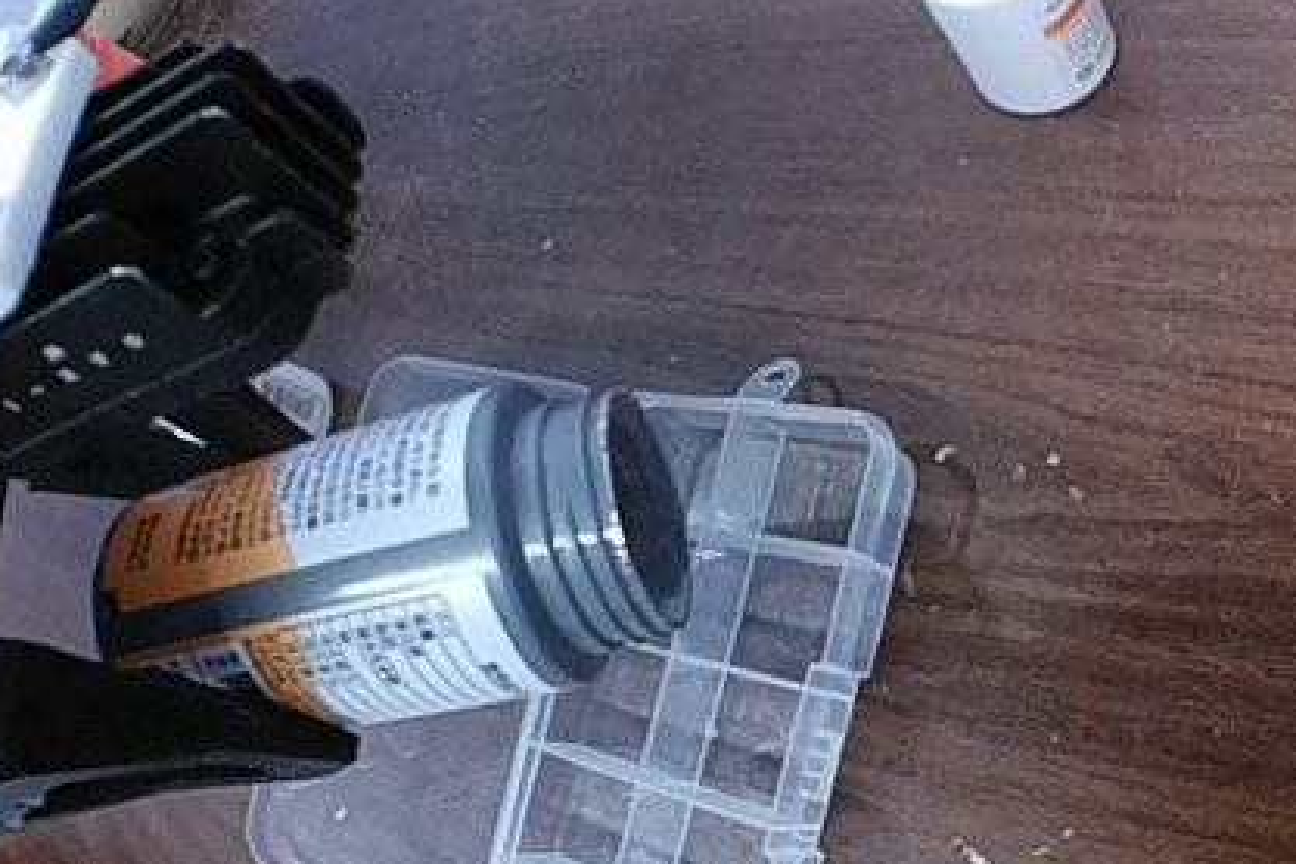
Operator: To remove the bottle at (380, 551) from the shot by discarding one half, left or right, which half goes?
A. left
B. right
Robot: A
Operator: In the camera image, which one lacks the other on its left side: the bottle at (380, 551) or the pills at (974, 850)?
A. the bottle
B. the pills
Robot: A
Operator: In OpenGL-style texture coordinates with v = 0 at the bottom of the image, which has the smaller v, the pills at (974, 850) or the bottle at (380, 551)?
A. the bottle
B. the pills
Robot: B
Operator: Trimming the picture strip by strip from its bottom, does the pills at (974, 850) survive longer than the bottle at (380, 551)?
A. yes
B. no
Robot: B
